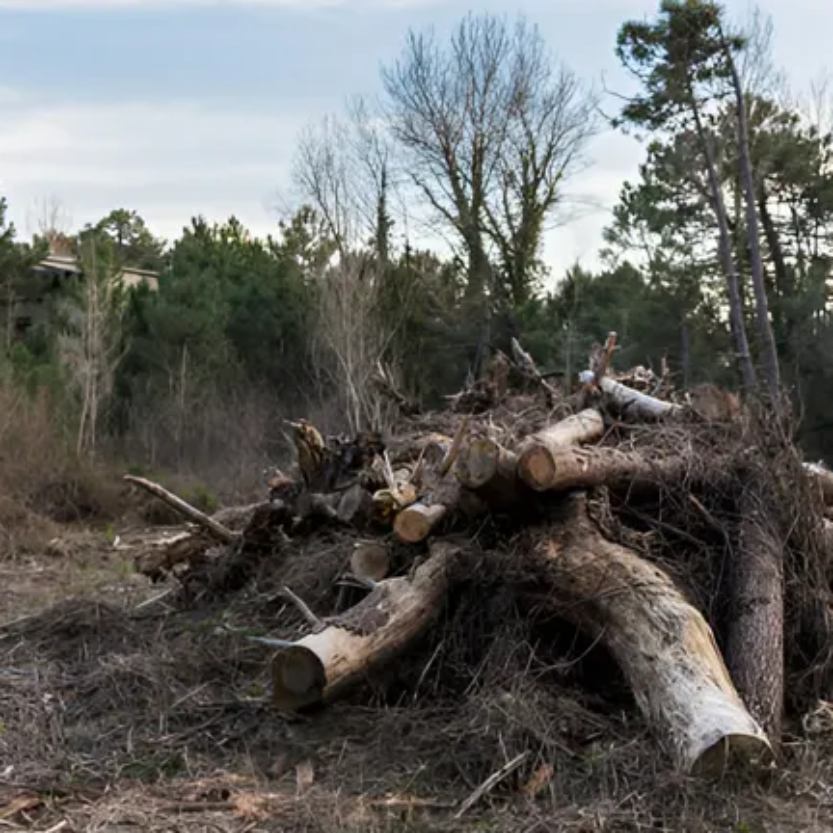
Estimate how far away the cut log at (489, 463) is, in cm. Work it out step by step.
Edge pixels: (456, 464), (515, 464)
Physical size ≈ 28.3 cm
Apparent size = 515 − 456 = 59 px
Focal length ≈ 1250 px
Distance = focal length × physical size ÷ apparent size = 1250 × 28.3 ÷ 59 = 599.6 cm
